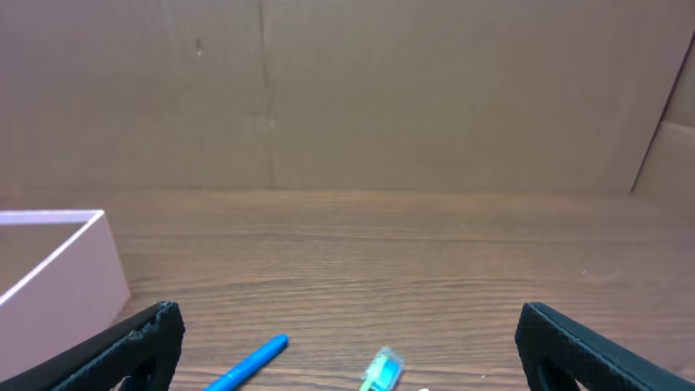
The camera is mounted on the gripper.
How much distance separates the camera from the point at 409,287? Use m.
about 0.402 m
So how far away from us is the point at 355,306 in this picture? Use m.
about 0.370 m
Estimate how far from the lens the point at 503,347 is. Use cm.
about 32.6 cm
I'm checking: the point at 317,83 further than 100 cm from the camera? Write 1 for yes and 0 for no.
0
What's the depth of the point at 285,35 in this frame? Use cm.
about 53.7 cm
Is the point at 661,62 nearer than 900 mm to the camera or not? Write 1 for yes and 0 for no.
1
